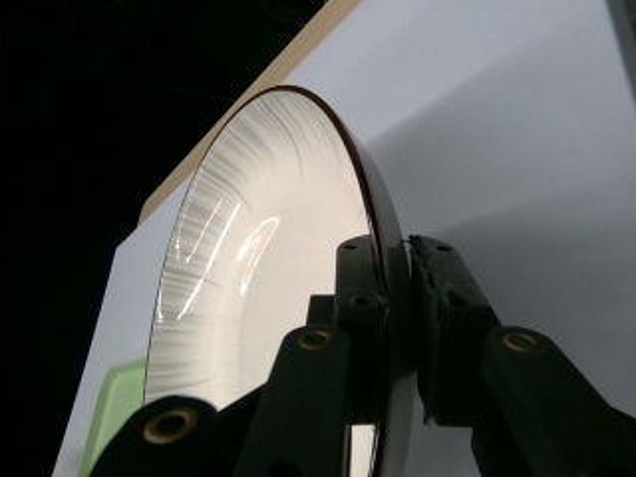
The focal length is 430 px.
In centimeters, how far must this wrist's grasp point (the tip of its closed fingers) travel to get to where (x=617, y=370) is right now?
8.1

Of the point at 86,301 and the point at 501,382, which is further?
the point at 86,301

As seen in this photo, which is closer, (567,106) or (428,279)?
(428,279)

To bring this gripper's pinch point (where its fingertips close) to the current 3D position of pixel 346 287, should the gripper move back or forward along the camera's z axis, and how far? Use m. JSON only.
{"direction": "back", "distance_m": 0.027}

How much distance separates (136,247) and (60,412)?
631mm

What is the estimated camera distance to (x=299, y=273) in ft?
0.64

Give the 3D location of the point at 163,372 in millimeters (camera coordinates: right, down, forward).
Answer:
(-76, 66, 218)

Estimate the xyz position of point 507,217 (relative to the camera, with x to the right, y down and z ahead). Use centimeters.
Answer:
(7.6, -0.8, 16.7)

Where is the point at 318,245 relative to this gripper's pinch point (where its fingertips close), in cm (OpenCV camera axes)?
(-1.6, -0.3, 7.5)

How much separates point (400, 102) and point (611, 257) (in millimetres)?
149

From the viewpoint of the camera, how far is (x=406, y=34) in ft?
0.85

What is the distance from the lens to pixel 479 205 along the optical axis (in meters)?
0.18

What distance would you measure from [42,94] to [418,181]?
1.09 metres

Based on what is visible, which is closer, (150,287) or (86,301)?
(150,287)

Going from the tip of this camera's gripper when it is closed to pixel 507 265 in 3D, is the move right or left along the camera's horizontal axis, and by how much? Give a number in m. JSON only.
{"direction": "right", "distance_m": 0.057}

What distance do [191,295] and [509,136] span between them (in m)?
0.17

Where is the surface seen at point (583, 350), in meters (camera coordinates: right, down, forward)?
(0.086, 0.036, 0.133)

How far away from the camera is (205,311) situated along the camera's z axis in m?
0.23

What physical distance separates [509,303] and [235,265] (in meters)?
0.13

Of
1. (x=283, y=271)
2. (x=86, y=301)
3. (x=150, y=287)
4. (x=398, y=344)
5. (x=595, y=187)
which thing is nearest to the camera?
(x=398, y=344)

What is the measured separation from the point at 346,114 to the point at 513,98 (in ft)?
0.43

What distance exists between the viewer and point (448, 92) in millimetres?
216

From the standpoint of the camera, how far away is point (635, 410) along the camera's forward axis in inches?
4.59

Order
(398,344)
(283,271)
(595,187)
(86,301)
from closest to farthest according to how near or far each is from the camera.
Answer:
(398,344) → (595,187) → (283,271) → (86,301)

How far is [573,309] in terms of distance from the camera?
0.456 feet

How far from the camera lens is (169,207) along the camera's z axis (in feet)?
1.96

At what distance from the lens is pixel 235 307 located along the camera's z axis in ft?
0.73
